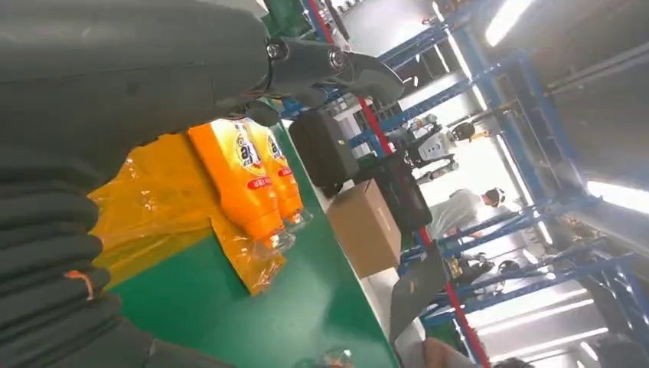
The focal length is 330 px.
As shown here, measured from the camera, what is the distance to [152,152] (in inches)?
15.91

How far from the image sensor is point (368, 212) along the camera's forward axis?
3.011 feet
